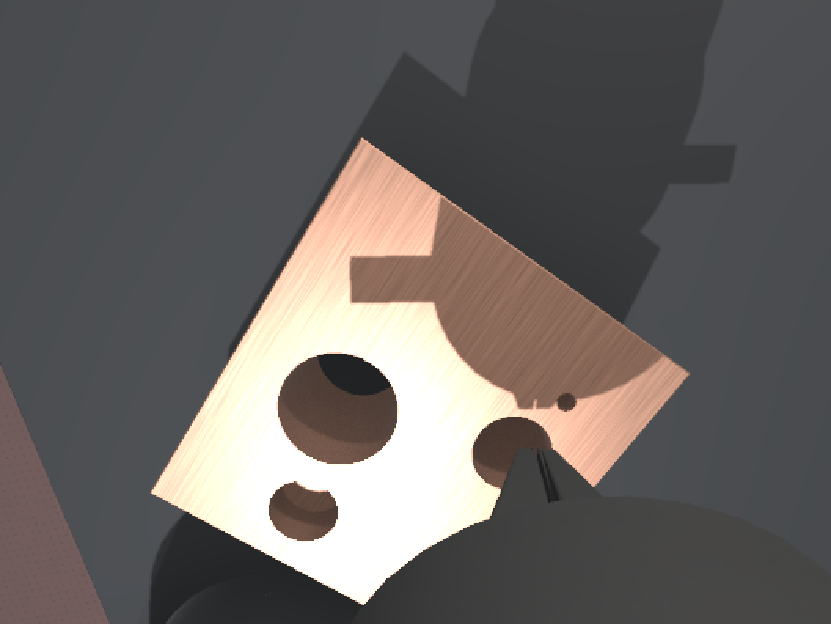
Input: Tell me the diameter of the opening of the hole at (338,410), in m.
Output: 0.040
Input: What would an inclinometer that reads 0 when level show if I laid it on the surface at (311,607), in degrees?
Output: 86
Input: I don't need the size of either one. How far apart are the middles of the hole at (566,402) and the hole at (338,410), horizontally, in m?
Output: 0.076
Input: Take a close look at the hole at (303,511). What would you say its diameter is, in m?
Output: 0.024
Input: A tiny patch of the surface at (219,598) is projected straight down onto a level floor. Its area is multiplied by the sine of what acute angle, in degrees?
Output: 4
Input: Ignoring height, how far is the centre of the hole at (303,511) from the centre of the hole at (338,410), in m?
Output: 0.041
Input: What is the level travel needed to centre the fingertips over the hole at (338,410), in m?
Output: 0.061
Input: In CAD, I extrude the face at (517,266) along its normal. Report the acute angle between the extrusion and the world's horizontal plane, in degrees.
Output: 90
